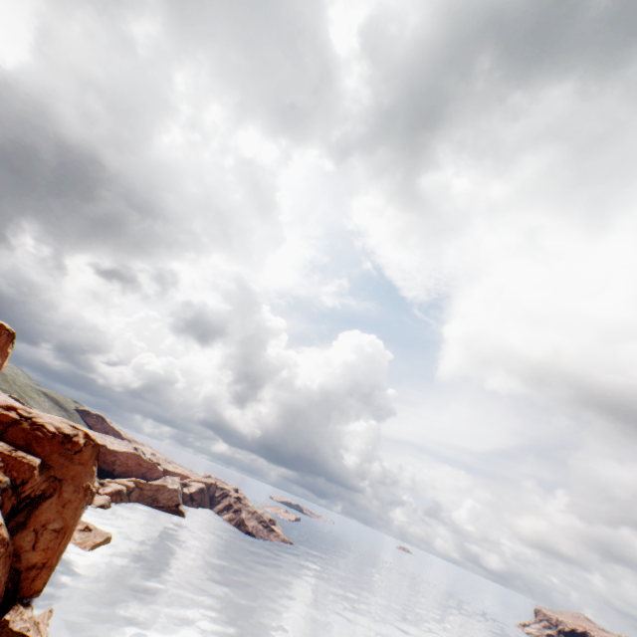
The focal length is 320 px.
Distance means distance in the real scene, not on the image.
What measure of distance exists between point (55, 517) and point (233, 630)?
34.0 metres

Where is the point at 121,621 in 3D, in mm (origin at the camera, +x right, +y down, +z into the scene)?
(-26925, 41512, 43625)

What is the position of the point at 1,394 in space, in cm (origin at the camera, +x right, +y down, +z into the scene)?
(-4382, 1053, 4403)

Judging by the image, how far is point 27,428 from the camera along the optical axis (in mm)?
43000

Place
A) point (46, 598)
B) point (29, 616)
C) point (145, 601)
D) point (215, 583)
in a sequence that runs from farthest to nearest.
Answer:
point (215, 583) → point (145, 601) → point (46, 598) → point (29, 616)

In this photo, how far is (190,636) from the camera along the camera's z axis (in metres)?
46.4

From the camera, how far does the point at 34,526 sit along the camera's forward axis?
40.8 meters

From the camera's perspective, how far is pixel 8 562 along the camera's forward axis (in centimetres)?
3500

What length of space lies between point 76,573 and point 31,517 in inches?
714

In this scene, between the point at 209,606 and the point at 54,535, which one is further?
the point at 209,606

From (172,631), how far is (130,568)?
19.0 m

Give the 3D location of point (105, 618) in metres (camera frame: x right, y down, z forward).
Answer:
(-28.76, 40.43, 42.91)

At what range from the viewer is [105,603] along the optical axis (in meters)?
46.0

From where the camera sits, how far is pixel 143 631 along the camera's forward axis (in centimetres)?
4338

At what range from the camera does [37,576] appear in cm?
4141

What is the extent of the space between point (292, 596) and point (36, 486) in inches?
2597

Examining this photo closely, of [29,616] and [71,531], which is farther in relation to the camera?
[71,531]

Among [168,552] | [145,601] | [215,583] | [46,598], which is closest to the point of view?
[46,598]

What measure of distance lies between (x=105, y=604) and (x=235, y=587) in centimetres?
3166

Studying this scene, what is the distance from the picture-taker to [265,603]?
221 ft

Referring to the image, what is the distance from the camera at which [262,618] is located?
60406mm

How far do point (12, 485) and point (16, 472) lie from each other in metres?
1.42

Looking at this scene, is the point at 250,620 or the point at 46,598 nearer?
the point at 46,598
